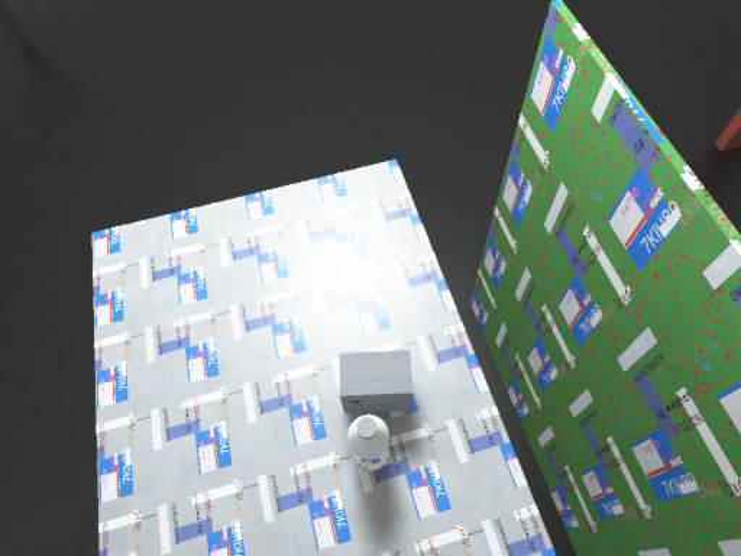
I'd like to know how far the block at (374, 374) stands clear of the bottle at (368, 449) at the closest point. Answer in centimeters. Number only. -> 3.8
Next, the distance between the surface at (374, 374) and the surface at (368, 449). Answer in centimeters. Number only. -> 13.2
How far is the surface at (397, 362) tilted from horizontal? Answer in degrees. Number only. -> 0
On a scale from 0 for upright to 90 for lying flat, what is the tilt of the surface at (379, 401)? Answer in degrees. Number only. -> 0
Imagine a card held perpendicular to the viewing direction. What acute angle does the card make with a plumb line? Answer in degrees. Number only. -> 60
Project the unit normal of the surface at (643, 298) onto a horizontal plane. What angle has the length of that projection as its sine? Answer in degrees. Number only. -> 90
